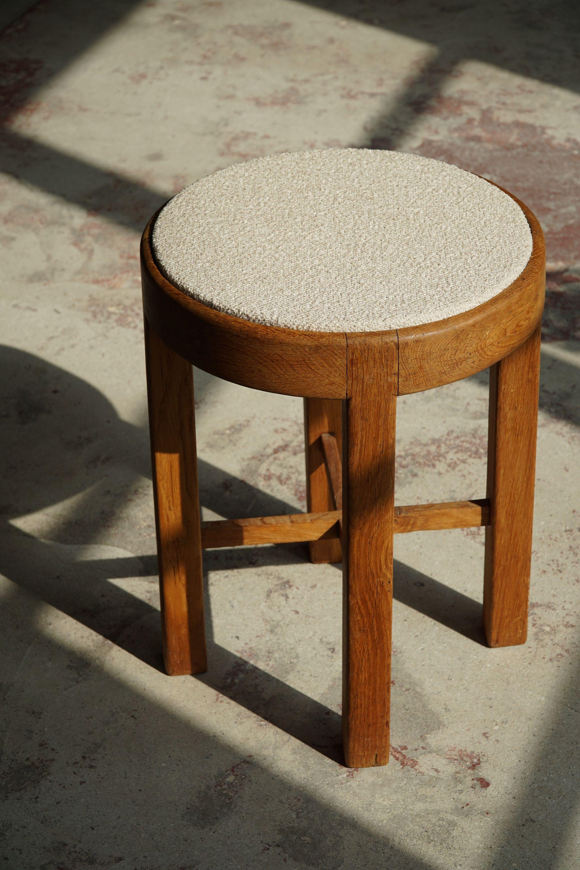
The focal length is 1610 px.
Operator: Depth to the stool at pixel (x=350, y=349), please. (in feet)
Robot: approx. 4.3 feet
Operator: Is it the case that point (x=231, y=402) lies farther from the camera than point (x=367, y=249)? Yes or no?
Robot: yes
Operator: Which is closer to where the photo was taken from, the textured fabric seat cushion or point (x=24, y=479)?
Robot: the textured fabric seat cushion
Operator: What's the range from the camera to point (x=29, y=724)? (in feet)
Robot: approx. 5.2 feet
